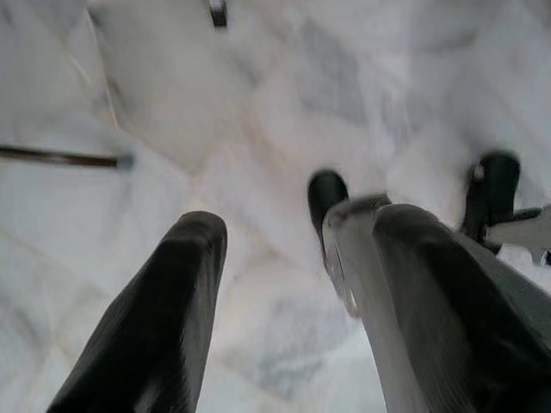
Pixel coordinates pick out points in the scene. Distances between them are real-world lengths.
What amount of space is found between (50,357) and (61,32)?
0.623m

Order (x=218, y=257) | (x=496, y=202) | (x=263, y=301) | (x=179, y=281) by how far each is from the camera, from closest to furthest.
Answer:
(x=179, y=281), (x=218, y=257), (x=496, y=202), (x=263, y=301)

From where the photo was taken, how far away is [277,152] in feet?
2.006

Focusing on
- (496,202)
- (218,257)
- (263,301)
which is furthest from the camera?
(263,301)

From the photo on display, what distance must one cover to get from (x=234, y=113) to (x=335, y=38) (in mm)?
209

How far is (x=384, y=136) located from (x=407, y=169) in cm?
7.0

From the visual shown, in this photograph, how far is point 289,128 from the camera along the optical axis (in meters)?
0.605

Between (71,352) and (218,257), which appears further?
(71,352)

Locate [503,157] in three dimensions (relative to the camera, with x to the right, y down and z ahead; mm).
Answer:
(370, -82, 576)

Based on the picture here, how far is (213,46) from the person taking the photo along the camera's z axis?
594 mm

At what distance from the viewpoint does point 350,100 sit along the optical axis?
0.593m

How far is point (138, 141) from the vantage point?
628mm

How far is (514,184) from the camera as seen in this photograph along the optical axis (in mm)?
571

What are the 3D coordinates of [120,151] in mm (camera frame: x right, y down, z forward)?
(-285, -101, 634)

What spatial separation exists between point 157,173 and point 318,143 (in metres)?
0.293

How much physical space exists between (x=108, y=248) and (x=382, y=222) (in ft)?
2.187

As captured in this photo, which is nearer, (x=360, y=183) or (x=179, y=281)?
(x=179, y=281)

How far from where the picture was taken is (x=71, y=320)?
69.2cm

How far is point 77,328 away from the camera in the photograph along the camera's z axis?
0.694 metres

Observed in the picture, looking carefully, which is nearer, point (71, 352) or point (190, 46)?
point (190, 46)

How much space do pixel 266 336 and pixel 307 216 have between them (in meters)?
0.239

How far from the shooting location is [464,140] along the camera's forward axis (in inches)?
23.28

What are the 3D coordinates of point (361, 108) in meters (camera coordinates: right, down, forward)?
(0.140, -0.167, 0.595)
